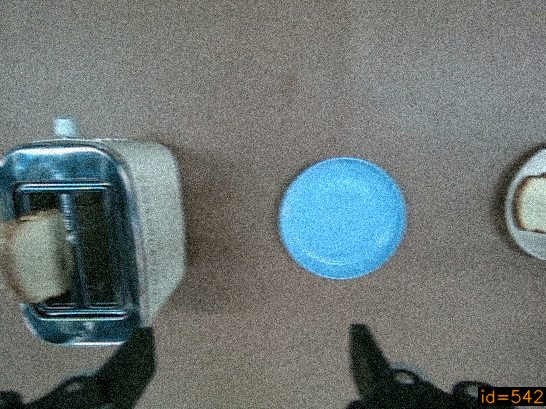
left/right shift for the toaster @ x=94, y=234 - Left by 20.9 cm.
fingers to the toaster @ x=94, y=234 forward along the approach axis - 23.3 cm.
